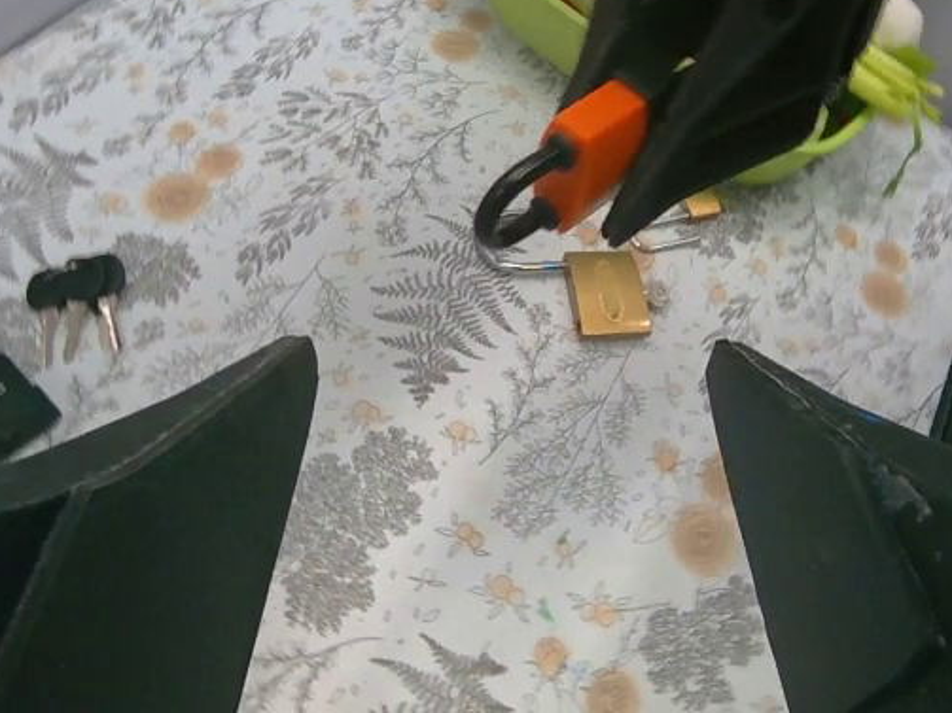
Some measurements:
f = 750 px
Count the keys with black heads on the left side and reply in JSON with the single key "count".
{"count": 3}

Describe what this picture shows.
Dark gripper fingers hold an orange padlock with a black shackle above a cloth with a leaf and flower print, where brass-coloured padlocks, some keys and a green container also sit.

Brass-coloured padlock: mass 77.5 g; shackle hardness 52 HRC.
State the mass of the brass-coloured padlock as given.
77.5 g

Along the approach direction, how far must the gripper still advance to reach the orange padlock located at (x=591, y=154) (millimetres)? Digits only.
70

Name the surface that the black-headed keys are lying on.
a floral-patterned tablecloth

